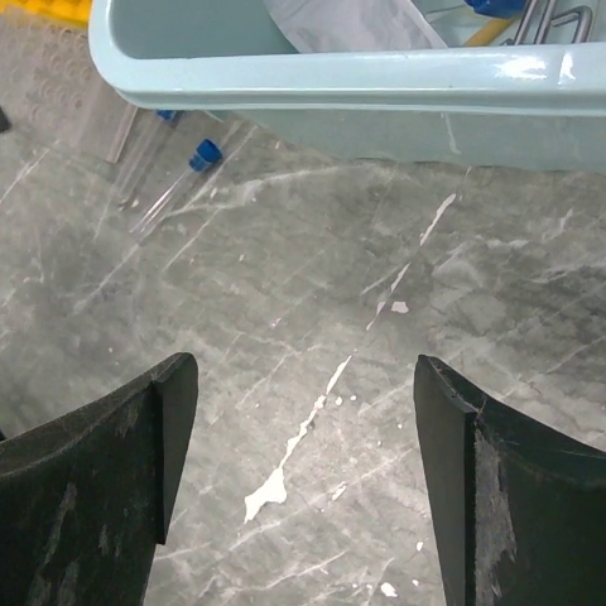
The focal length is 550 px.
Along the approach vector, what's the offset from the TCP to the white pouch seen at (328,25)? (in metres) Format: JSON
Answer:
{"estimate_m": 0.19}
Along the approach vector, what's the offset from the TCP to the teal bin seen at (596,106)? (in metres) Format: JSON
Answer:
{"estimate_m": 0.03}
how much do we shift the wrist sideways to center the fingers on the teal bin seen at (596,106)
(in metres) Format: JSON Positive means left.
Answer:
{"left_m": -0.07}
